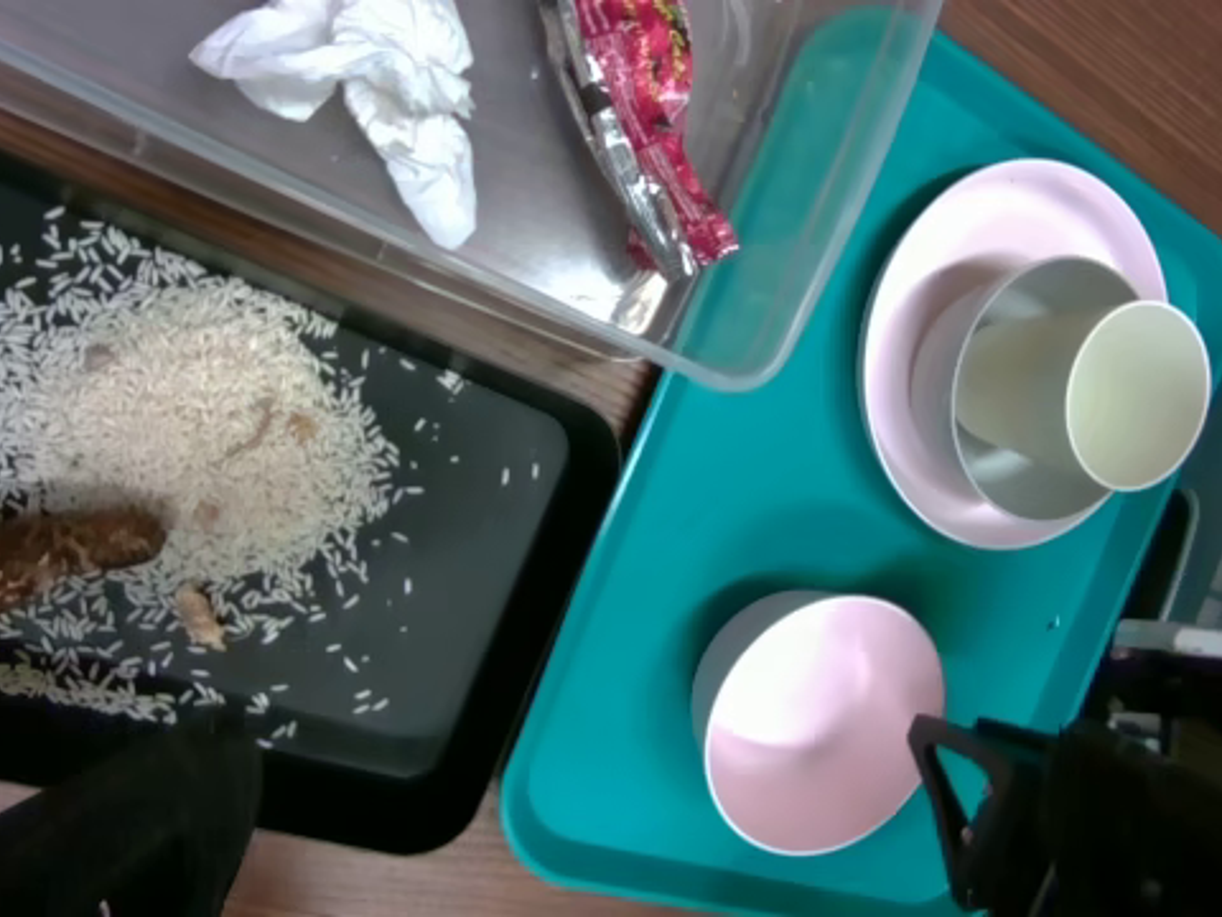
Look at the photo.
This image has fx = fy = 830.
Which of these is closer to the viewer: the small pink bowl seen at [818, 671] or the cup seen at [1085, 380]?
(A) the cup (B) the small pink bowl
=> A
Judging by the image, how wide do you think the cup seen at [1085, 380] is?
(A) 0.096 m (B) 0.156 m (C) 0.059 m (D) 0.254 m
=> A
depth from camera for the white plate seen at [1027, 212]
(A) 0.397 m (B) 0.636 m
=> A
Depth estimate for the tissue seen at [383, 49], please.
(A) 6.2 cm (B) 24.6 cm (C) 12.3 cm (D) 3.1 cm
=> B
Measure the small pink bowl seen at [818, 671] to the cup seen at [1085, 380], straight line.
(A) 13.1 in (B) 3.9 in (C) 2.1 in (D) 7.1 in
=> D
